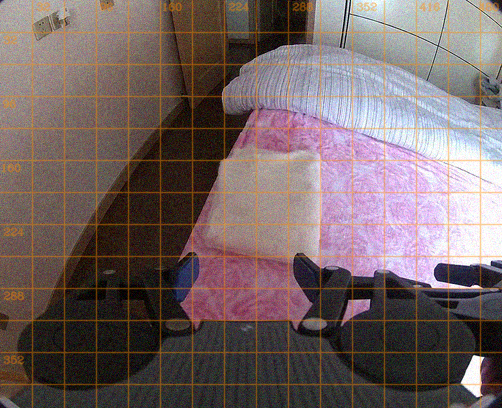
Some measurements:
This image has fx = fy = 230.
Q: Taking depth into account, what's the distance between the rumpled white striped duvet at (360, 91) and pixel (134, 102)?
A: 128.5 cm
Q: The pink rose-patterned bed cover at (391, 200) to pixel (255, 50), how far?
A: 284.9 cm
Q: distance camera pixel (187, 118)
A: 175.8 cm
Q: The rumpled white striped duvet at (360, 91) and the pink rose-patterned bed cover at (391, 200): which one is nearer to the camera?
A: the pink rose-patterned bed cover
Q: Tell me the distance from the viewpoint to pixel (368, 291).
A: 8.7 cm
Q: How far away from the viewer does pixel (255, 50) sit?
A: 255.6 cm
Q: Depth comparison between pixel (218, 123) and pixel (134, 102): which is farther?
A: pixel (218, 123)
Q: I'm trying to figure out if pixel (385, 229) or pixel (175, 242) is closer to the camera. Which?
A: pixel (385, 229)
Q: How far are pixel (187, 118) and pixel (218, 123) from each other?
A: 28.7 cm
